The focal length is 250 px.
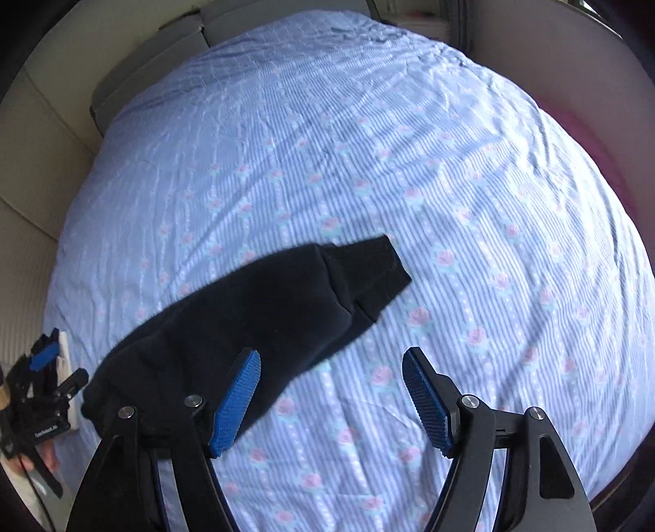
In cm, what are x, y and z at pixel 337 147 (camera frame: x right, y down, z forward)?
(1.0, -20.0, 34.0)

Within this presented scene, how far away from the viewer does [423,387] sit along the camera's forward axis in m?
0.081

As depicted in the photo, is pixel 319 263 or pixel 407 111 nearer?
pixel 319 263

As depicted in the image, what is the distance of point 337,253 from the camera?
0.257 m

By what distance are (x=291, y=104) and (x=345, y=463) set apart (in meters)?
0.587

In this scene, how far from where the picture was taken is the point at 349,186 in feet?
1.016

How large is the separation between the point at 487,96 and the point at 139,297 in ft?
2.489

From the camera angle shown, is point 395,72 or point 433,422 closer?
point 433,422

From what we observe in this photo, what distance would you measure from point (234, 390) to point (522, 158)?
45.2 centimetres

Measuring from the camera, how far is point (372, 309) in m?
0.246

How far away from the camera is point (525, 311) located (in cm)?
21.4

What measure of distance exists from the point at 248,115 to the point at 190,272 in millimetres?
358

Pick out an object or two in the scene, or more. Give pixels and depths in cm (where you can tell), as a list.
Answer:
- leg cuffs (369,278): 24.5 cm
- cream padded headboard (37,135)
- pants (254,323): 24.0 cm

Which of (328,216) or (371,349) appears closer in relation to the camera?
(371,349)

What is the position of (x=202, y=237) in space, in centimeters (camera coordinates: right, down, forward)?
(-18.6, -6.4, 33.1)

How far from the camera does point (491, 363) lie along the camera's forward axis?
0.209 metres

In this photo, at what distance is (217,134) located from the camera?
16.70 inches

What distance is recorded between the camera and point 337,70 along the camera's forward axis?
1.486 feet
